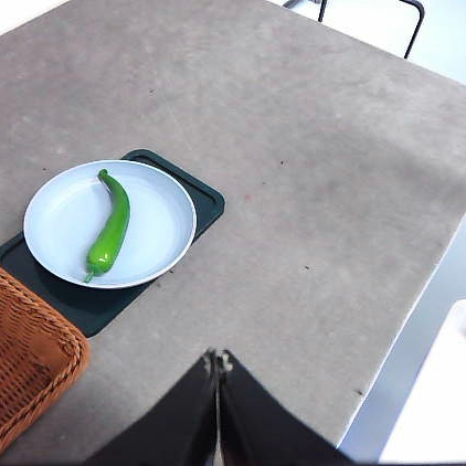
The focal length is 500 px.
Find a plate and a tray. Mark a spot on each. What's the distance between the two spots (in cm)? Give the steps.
Plate: at (69, 210), depth ~ 62.9 cm
Tray: at (91, 309), depth ~ 54.8 cm
Difference across the image ~ 12.7 cm
Depth difference = 62.9 - 54.8 = 8.1 cm
Distance = sqrt(difference across the image**2 + depth difference**2) = sqrt(12.7**2 + 8.1**2) = 15.1 cm
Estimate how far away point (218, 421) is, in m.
0.120
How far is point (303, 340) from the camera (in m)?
0.552
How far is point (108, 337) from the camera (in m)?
0.535
